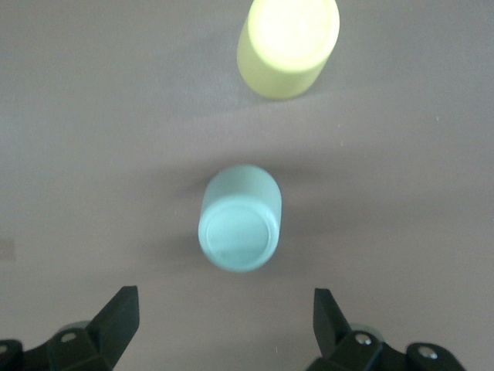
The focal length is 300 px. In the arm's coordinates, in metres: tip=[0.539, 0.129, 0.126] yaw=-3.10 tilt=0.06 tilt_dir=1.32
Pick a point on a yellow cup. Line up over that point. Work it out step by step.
Yellow cup: at (289, 36)
Going straight down, the gripper lands at: (234, 259)
Gap right in the picture ≈ 0.036 m
Gap up in the picture ≈ 0.146 m
Picture right, in the arm's axes = (cos(yaw), sin(yaw)) = (cos(-3.10), sin(-3.10)) = (-0.999, -0.042)
Picture up, in the arm's axes = (-sin(yaw), cos(yaw)) = (0.042, -0.999)
Move = gap right × picture right + gap up × picture up = 0.036 × (-0.999, -0.042) + 0.146 × (0.042, -0.999) = (-0.030, -0.147) m
Goal = tip + move = (0.539, 0.129) + (-0.030, -0.147) = (0.509, -0.018) m
Distance to move = √((-0.030)² + (-0.147)²) = 0.150 m
Lined up before moving (within 0.02 m)? 0.150 ≥ 0.02, so no
